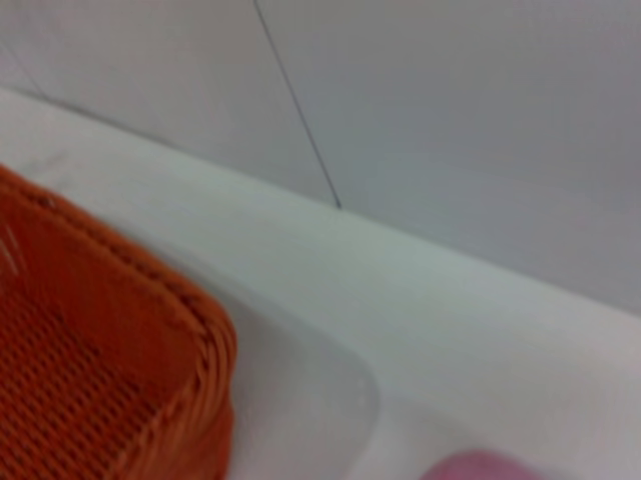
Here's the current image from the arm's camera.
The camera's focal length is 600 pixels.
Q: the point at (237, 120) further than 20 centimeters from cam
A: Yep
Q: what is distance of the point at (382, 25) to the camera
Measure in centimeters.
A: 25.1 centimeters
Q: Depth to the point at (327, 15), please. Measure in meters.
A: 0.268 meters
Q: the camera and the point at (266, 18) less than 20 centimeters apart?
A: Nope
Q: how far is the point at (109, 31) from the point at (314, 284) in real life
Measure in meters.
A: 0.232 meters
